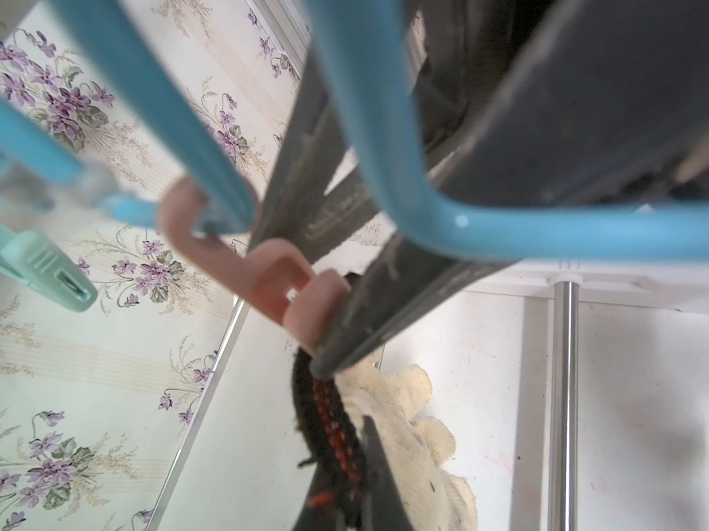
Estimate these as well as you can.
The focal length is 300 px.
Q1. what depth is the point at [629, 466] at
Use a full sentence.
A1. The point at [629, 466] is at a depth of 0.213m.

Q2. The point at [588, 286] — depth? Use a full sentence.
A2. Seen from the camera, the point at [588, 286] lies at a depth of 0.242m.

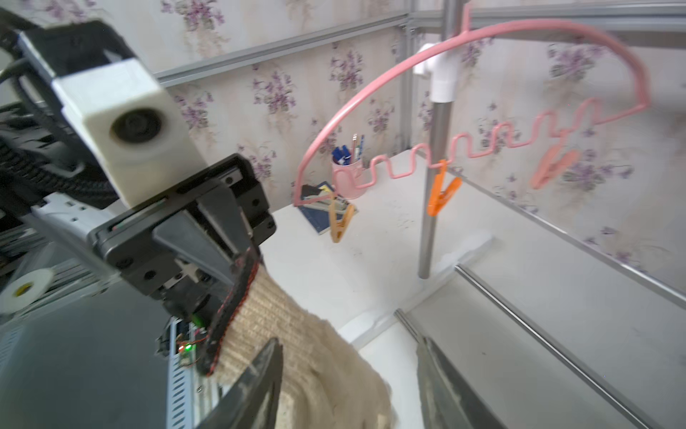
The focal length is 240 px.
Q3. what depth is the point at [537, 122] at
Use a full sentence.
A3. The point at [537, 122] is at a depth of 0.562m.

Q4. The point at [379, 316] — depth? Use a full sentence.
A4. Seen from the camera, the point at [379, 316] lies at a depth of 0.434m.

